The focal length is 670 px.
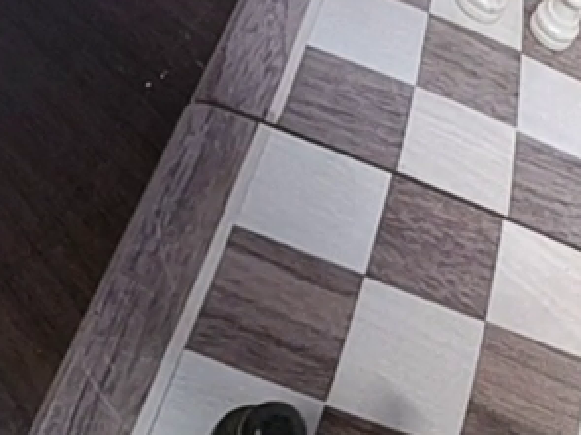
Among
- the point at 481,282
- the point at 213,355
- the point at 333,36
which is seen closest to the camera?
the point at 213,355

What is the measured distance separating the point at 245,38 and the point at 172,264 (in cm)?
6.5

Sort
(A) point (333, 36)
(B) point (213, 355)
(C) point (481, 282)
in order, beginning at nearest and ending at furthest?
(B) point (213, 355)
(C) point (481, 282)
(A) point (333, 36)

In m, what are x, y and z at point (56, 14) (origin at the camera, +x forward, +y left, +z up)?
(0.191, 0.071, 0.063)

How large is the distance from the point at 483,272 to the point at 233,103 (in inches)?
2.81

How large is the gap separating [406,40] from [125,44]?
0.271 ft

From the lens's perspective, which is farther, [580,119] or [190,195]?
[580,119]

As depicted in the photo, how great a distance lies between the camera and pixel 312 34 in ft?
0.57

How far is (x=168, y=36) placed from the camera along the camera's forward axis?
19.5 cm

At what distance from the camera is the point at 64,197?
165 millimetres

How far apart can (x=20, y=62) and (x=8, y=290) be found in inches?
2.80

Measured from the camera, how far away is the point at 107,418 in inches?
4.76

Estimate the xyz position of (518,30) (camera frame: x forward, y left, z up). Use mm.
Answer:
(194, -72, 56)

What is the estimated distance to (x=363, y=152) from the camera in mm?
160

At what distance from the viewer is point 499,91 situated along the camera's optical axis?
0.18 metres

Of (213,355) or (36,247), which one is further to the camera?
(36,247)

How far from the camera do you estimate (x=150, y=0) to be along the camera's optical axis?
20.0 cm

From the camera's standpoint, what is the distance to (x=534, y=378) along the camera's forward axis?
0.14m

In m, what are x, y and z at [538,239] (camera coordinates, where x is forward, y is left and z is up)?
(0.161, -0.062, -0.006)

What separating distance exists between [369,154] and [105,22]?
0.09 metres

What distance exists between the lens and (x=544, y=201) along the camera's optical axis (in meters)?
0.17

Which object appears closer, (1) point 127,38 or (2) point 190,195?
(2) point 190,195

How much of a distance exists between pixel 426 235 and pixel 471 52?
6.3cm
